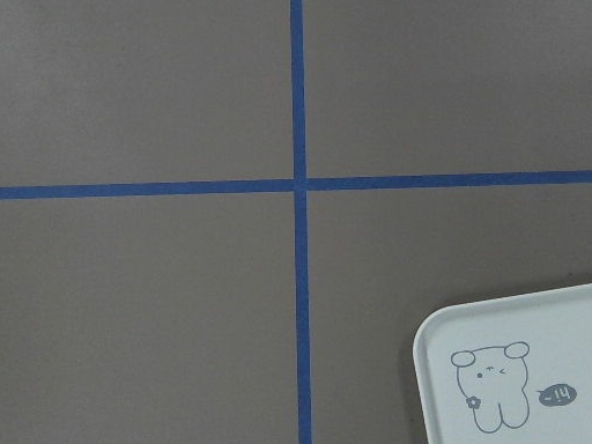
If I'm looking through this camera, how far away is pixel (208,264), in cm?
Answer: 42.5 cm
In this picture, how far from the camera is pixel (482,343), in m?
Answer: 0.400 m
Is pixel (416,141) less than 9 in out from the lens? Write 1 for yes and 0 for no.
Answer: 0
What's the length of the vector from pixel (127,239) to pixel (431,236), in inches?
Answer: 9.4 in
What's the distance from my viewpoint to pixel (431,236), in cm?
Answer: 41.7 cm
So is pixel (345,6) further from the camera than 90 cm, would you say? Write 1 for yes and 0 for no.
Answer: 0
